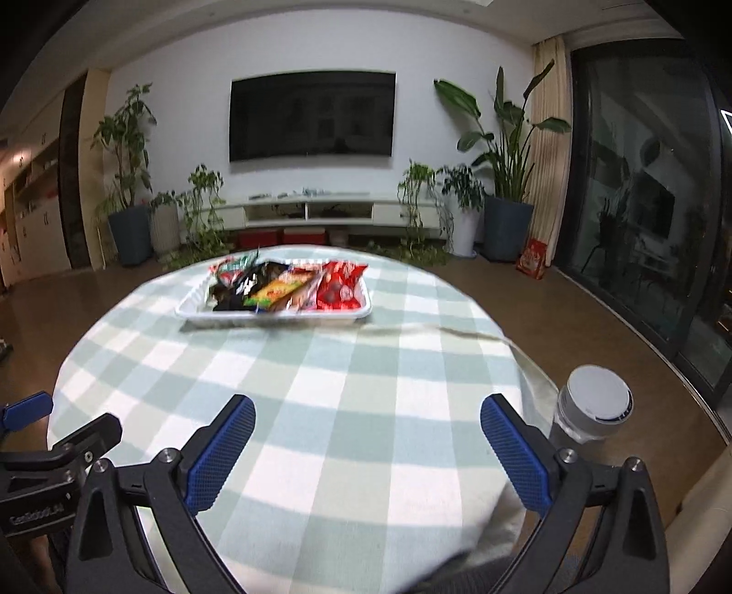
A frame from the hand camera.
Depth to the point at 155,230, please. around 1.757m
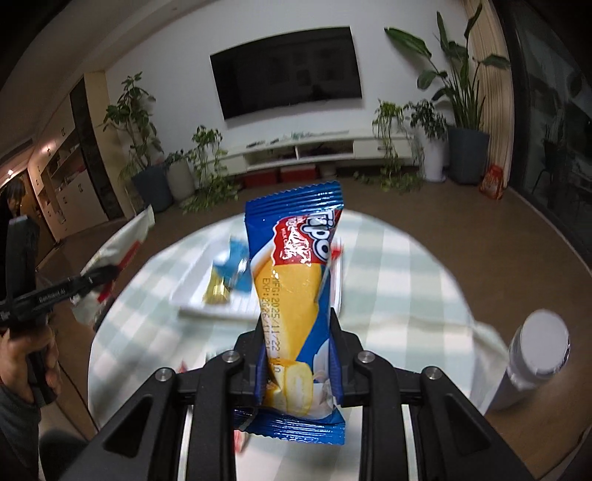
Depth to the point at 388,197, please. around 1.602m
